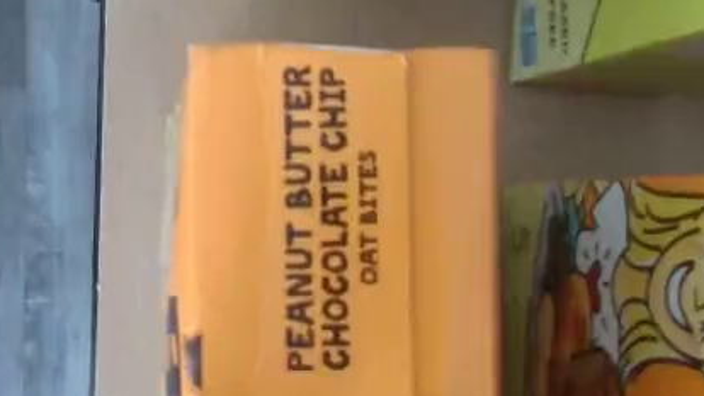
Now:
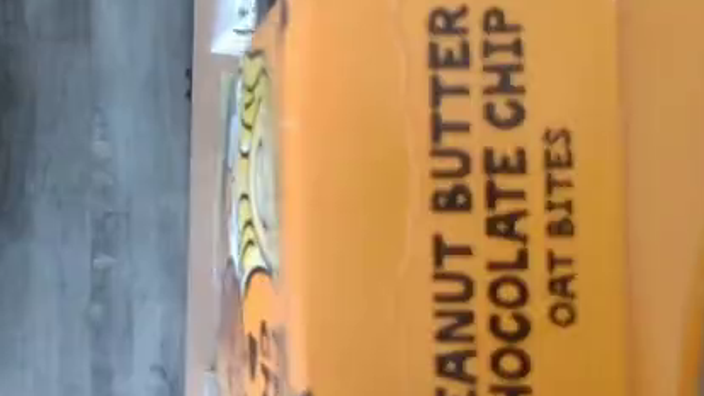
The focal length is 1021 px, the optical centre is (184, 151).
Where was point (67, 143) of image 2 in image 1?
[1, 186]
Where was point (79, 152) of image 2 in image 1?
[13, 194]
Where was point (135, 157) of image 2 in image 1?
[68, 199]
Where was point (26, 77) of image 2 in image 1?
out of view
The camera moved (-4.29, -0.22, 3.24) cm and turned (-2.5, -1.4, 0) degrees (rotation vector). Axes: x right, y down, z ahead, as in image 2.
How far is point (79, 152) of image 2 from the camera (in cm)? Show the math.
Same point in image 1: (13, 194)
Lens distortion: small
With the camera's turn undone = (13, 194) rotated by (2.5, 1.4, 0) degrees = (39, 149)
Parallax in x = 39 - 79 = -40 px
Pixels from centre = 39 - 184 = -145 px
Depth = (focal length * move right - pixels from centre * move ahead) / parallax = (1021 * (-4.29) - (-145) * 3.24) / (-40) = (-4380.09 - (-469.8)) / (-40) = -3910.29 / (-40) = 97.8 cm
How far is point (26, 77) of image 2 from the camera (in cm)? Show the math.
Same point in image 1: out of view, so can't triangulate
Depth: about 99.6 cm
